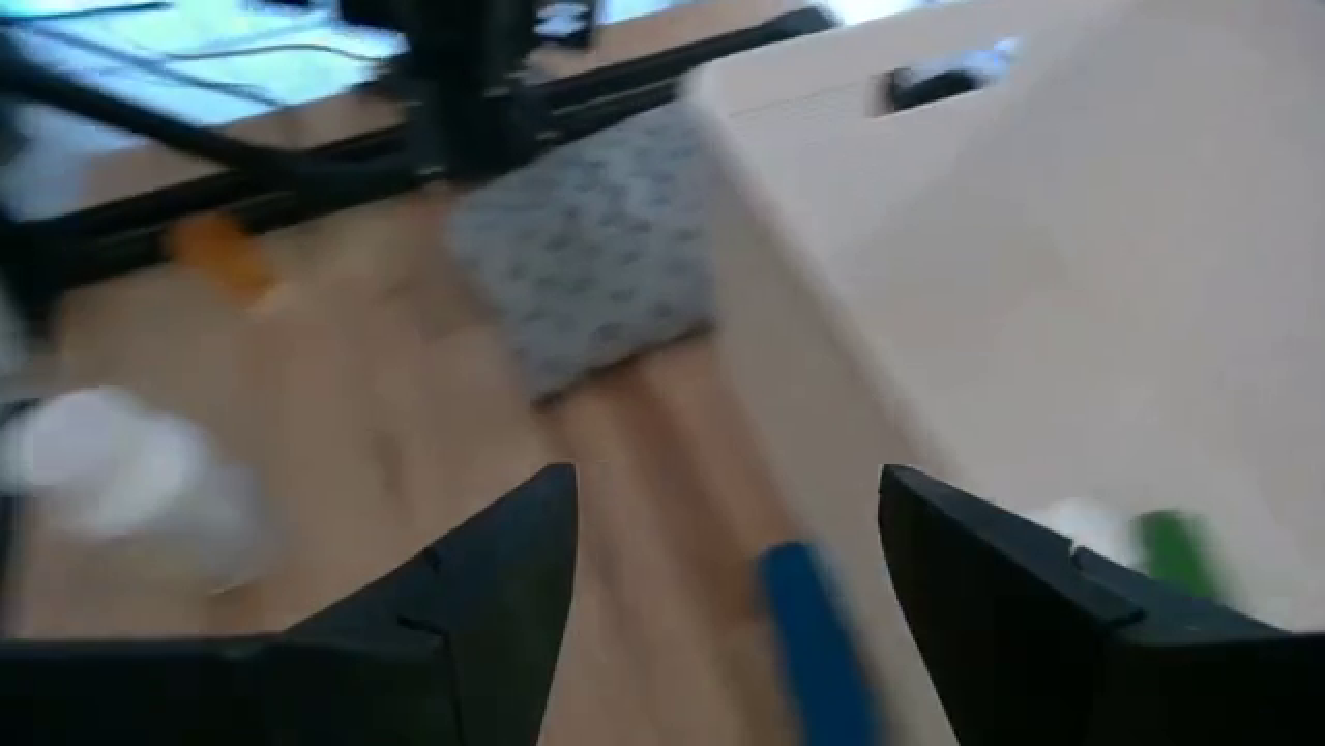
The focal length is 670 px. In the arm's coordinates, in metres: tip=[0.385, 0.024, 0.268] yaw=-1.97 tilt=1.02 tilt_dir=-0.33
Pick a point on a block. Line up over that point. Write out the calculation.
Block: at (818, 622)
Spot straight below the gripper: below the picture
Error right in the picture ≈ 0.038 m
Error up in the picture ≈ 0.055 m
Picture right, in the arm's axes = (cos(yaw), sin(yaw)) = (cos(-1.97), sin(-1.97)) = (-0.389, -0.921)
Picture up, in the arm's axes = (-sin(yaw), cos(yaw)) = (0.921, -0.389)
Move = error right * picture right + error up * picture up = 0.038 * (-0.389, -0.921) + 0.055 * (0.921, -0.389) = (0.036, -0.056) m
New position = tip + move = (0.385, 0.024) + (0.036, -0.056) = (0.421, -0.032) m
Distance to move = sqrt(0.036^2 + (-0.056)^2) = 0.067 m
Lined up already (within 0.02 m)? 0.067 >= 0.02, so no
